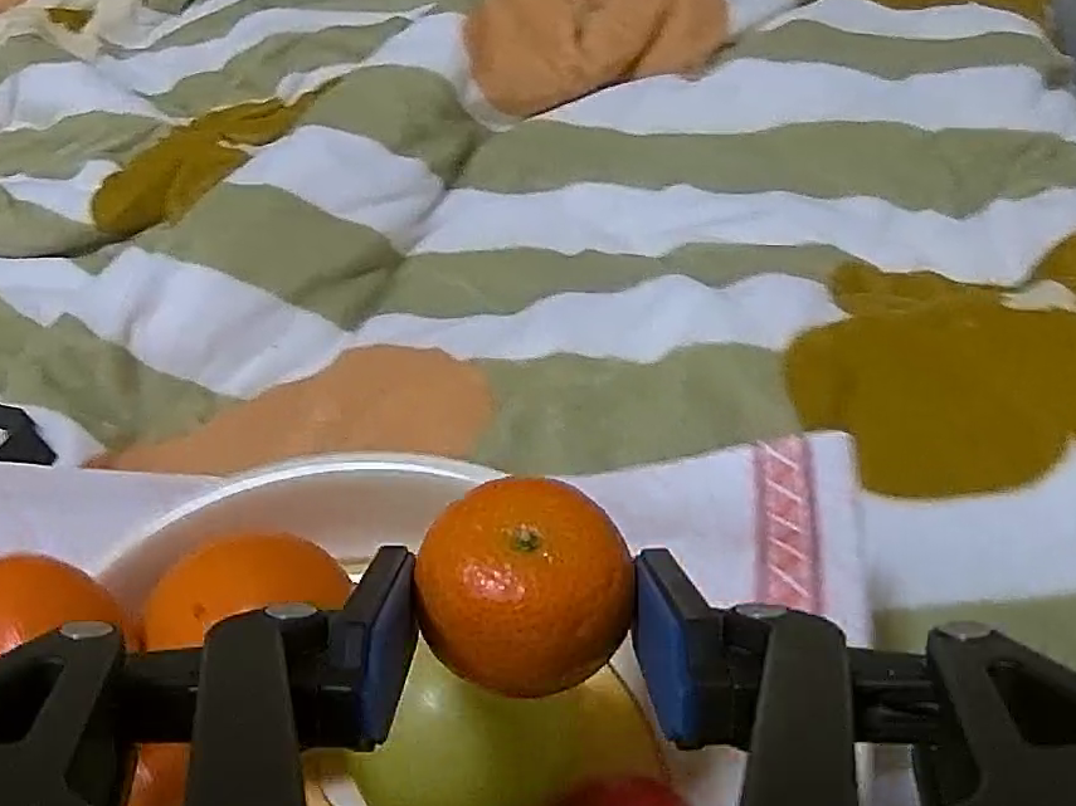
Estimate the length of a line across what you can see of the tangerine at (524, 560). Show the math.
Actual size: about 3.3 cm
Edge pixels: (524, 478), (524, 698)
Size in the image = 698 - 478 = 220 px
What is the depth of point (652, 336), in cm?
49.2
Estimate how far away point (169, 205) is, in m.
0.677
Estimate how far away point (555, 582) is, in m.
0.128
